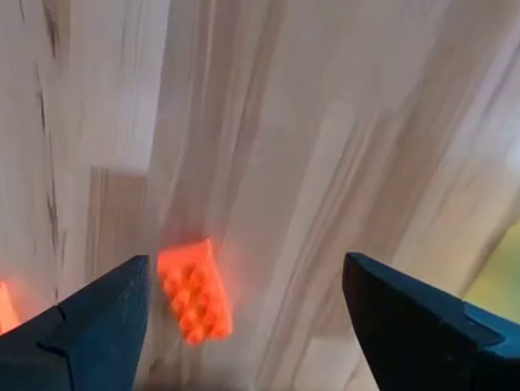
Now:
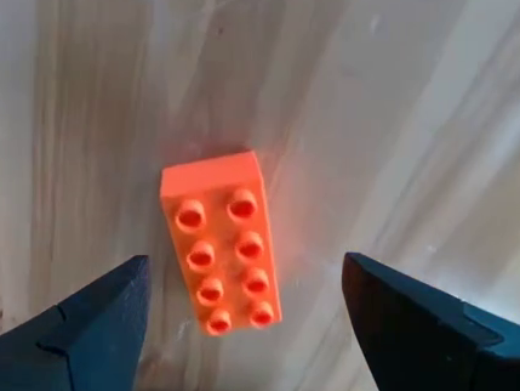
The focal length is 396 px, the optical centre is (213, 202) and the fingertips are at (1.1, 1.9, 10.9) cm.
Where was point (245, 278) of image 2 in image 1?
[207, 311]
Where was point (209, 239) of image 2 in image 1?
[185, 290]
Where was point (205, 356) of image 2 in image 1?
[192, 359]
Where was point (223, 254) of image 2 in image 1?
[193, 298]
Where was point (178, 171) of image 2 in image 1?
[166, 253]
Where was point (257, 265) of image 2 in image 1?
[214, 303]
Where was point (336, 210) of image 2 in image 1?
[258, 271]
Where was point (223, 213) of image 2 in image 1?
[192, 275]
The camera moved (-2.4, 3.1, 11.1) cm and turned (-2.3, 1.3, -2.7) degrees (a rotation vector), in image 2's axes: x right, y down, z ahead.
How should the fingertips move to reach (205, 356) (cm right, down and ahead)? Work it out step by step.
Match in image 1: (192, 359)
Lens distortion: small
Corrected for the turn = (192, 359) rotated by (2.3, -1.3, 2.7) degrees = (176, 340)
Parallax in x = 176 - 205 = -29 px
Pixels from centre = 176 - 213 = -37 px
Depth = (focal length * move right - pixels from centre * move ahead) / parallax = (396 * (-2.4) - (-37) * 11.1) / (-29) = (-950.4 - (-410.7)) / (-29) = -539.7 / (-29) = 18.6 cm
Right of the camera = (x - centre x) * depth / focal length = (205 - 213) * 18.6 / 396 = -0.4 cm
Down from the camera = (y - centre y) * depth / focal length = (356 - 202) * 18.6 / 396 = 7.2 cm
Offset = (right, down, depth) - fingertips = (-0.4, 7.2, 18.6) - (1.1, 1.9, 10.9) = (-1.5, 5.3, 7.7) cm
Would closing now pinch that exact spot? no
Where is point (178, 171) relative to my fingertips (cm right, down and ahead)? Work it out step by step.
Match in image 1: (166, 253)
Lens distortion: small
Corrected for the turn = (166, 253) rotated by (2.3, -1.3, 2.7) degrees = (155, 235)
Parallax in y = 235 - 171 = 64 px
Pixels from centre = 235 - 202 = 33 px
Depth = (focal length * move down - pixels from centre * move ahead) / parallax = (396 * 3.1 - 33 * 11.1) / 64 = (1227.6 - 366.3) / 64 = 861.3 / 64 = 13.5 cm
Right of the camera = (x - centre x) * depth / focal length = (178 - 213) * 13.5 / 396 = -1.2 cm
Down from the camera = (y - centre y) * depth / focal length = (171 - 202) * 13.5 / 396 = -1.1 cm
Offset = (right, down, depth) - fingertips = (-1.2, -1.1, 13.5) - (1.1, 1.9, 10.9) = (-2.3, -3.0, 2.6) cm
Would closing now pinch that exact spot? no
